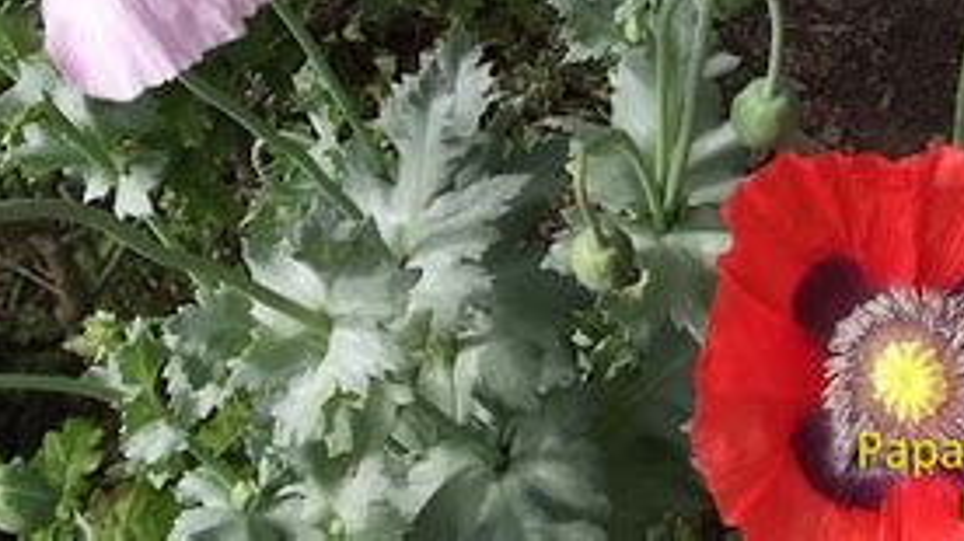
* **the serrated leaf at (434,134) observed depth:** 673 mm.
